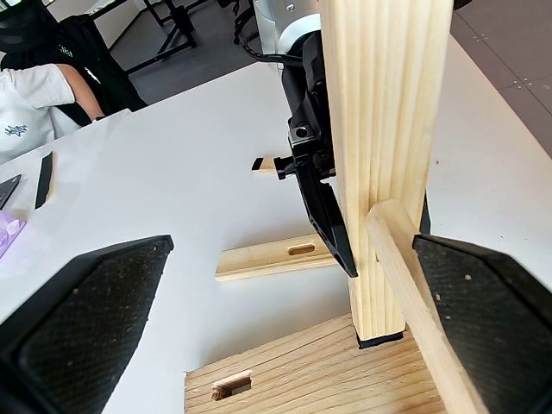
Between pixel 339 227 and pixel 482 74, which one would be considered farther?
pixel 482 74

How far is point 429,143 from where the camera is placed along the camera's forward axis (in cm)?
10.5

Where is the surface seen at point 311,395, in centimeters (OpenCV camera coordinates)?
(2.2, 13.5, 20.6)

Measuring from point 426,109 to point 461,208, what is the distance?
8.68 inches

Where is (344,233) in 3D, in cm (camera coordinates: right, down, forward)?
(3.4, 0.6, 14.6)

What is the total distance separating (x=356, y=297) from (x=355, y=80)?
0.425 feet

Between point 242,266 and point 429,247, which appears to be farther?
point 242,266

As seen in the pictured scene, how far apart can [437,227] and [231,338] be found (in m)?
0.244

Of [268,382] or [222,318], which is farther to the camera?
[222,318]

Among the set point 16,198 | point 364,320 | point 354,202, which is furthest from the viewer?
point 16,198

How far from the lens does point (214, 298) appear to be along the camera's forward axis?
313mm

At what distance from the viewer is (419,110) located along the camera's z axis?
0.096 metres

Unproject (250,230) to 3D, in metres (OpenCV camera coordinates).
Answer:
(-0.045, 0.010, 0.350)

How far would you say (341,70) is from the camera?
85 millimetres

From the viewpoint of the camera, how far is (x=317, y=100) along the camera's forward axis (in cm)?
15.6

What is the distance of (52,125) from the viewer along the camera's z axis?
3.007 feet

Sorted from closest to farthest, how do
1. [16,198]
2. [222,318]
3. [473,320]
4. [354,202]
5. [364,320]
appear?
[473,320] < [354,202] < [364,320] < [222,318] < [16,198]

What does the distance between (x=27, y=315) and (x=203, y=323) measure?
10.71 inches

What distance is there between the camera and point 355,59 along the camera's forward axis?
0.082 metres

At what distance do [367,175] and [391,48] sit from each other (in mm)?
46

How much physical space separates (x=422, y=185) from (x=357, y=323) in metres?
0.111

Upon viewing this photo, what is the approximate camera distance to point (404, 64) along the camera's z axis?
0.085 meters

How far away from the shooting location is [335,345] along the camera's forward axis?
0.219m
